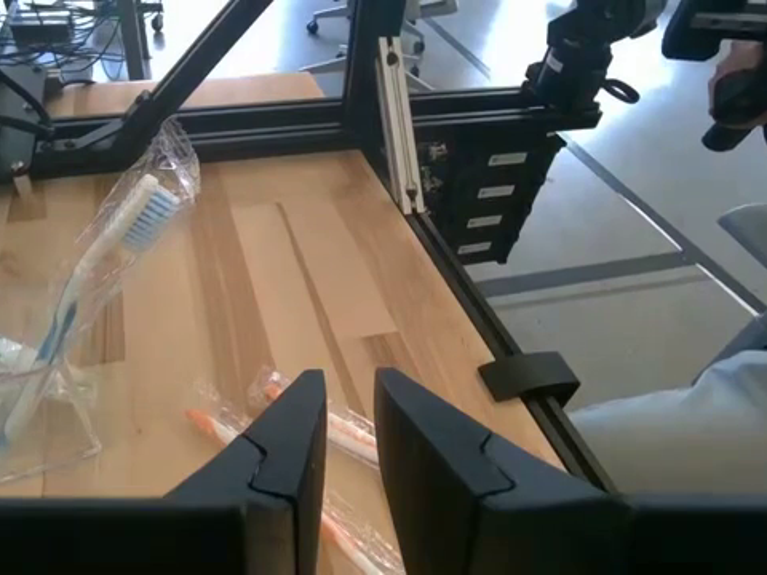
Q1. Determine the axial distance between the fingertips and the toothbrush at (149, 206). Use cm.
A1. 8.4

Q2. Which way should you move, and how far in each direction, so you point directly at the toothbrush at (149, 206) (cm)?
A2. 6.6 to the left, 2.2 up

